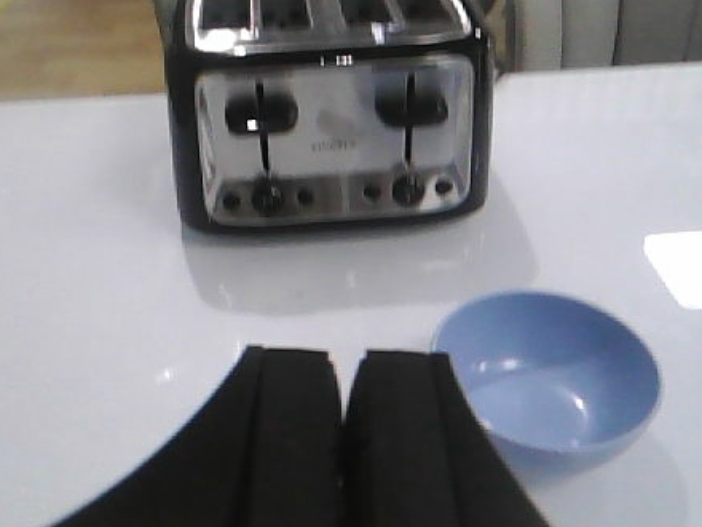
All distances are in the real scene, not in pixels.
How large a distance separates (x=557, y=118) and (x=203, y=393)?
0.518 meters

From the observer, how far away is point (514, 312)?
53.2cm

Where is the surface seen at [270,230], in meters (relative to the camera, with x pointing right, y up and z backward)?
(-0.068, 0.028, -0.660)

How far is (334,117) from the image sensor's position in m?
0.601

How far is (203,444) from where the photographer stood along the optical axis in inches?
3.41

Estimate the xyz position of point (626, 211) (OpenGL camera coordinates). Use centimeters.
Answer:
(24.7, 4.7, -70.6)

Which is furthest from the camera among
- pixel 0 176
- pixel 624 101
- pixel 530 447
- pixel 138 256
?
pixel 624 101

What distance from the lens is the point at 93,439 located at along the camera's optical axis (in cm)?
50.6

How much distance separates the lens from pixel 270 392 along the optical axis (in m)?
0.102

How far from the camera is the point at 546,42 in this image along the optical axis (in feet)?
4.319

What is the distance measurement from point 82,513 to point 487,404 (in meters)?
0.469

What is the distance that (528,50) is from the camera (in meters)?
1.299

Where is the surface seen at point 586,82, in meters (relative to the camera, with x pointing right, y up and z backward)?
(0.280, 0.216, -0.928)

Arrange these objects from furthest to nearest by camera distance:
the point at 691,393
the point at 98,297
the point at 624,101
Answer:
the point at 624,101
the point at 98,297
the point at 691,393

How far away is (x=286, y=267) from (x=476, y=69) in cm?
21.8

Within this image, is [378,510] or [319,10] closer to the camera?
[378,510]

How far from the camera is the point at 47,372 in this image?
1.815 feet

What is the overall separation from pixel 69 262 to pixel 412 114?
30.8 cm

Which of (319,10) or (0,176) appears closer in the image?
(319,10)

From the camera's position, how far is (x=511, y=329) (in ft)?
1.757

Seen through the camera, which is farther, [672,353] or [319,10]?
[319,10]

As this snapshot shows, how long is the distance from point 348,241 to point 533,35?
2.579 feet

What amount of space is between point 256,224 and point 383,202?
0.352ft
